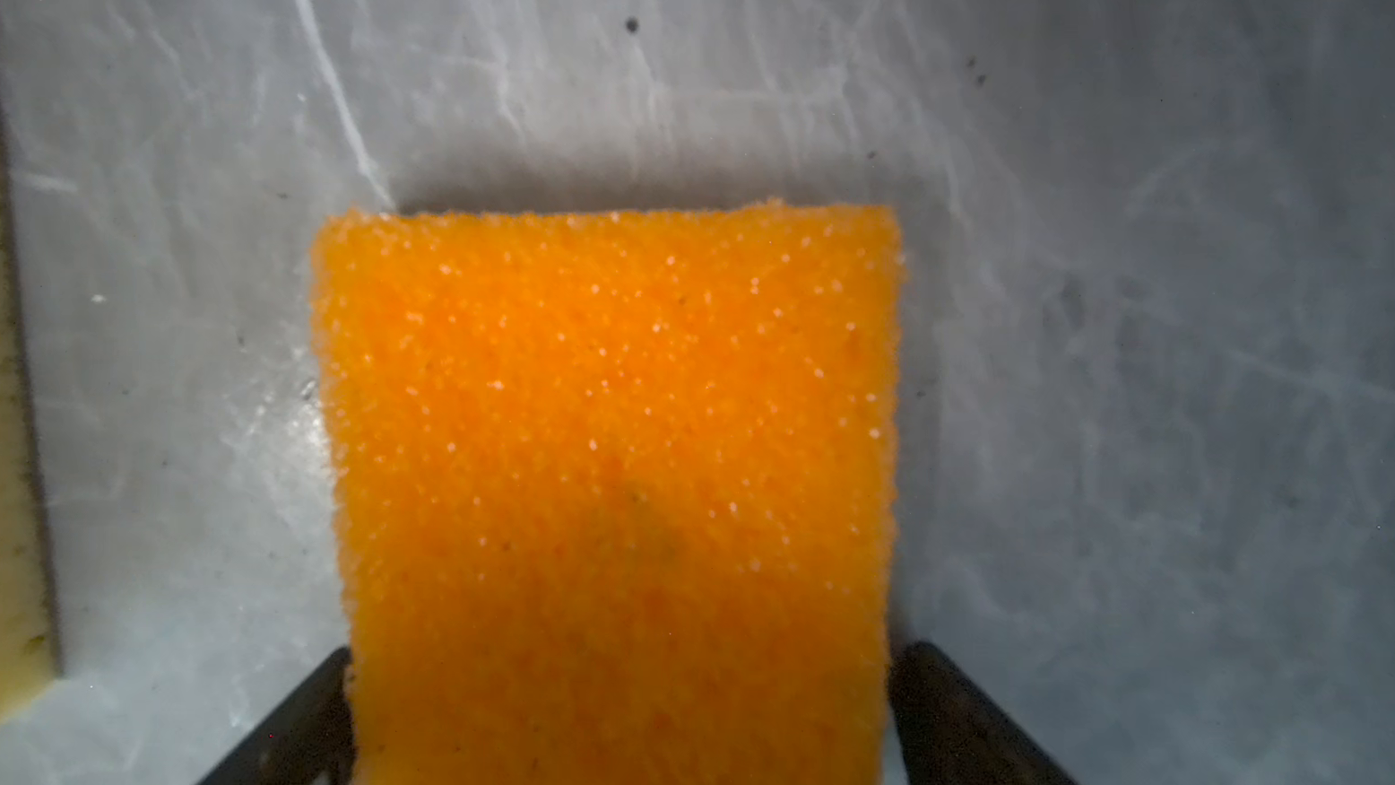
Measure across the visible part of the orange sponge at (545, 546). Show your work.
Actual span: about 6.9 cm
Edge pixels: (340, 548), (891, 543)
Span in pixels = sqrt((891 - 340)^2 + (548 - 543)^2) = 551 px
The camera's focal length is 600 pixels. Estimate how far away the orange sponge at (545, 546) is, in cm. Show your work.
Depth = focal length * actual span / span in pixels = 600 * 6.9 / 551 = 7.5 cm
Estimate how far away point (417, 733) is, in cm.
7.7
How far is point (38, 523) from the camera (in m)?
0.095
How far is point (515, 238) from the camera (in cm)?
7.0
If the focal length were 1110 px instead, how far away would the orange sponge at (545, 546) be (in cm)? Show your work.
Depth = focal length * actual span / span in pixels = 1110 * 6.9 / 551 = 13.9 cm
